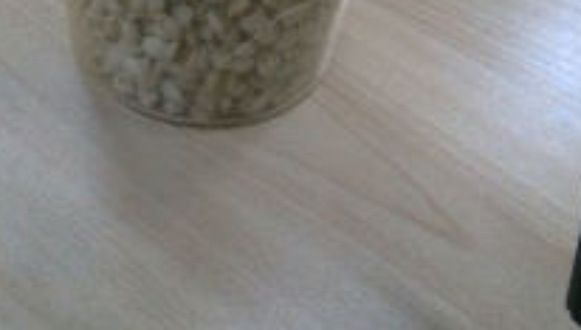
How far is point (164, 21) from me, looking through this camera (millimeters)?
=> 121 millimeters
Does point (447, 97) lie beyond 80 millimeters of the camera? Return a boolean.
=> true
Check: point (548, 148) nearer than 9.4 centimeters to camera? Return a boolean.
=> false
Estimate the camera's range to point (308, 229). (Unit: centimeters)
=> 13.7 centimeters
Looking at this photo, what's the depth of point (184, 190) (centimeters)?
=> 13.7 centimeters
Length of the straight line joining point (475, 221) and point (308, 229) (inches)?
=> 1.5 inches
